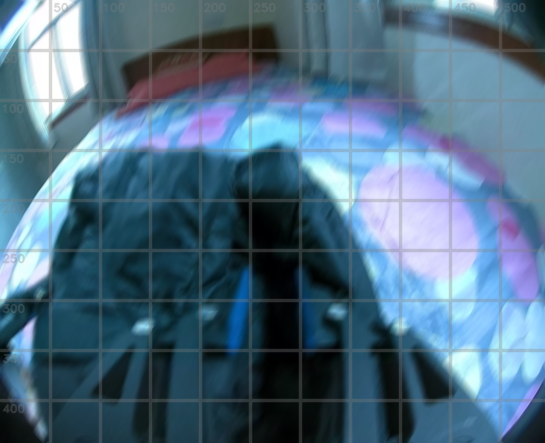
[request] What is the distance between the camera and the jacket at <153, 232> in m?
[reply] 0.133m.
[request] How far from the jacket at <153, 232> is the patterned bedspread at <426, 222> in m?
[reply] 0.263m.
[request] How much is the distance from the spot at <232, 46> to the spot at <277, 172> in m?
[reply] 1.670m.
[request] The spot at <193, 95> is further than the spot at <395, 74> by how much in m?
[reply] 0.321m.
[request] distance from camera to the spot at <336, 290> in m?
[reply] 0.116m.
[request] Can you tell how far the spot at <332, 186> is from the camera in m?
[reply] 0.245m.
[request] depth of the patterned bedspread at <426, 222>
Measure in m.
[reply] 0.193m.
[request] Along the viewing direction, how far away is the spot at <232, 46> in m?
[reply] 1.154m.
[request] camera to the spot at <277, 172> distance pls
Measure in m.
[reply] 0.142m.
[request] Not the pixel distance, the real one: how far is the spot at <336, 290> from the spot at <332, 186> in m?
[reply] 0.156m.
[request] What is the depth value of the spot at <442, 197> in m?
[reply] 0.211m.
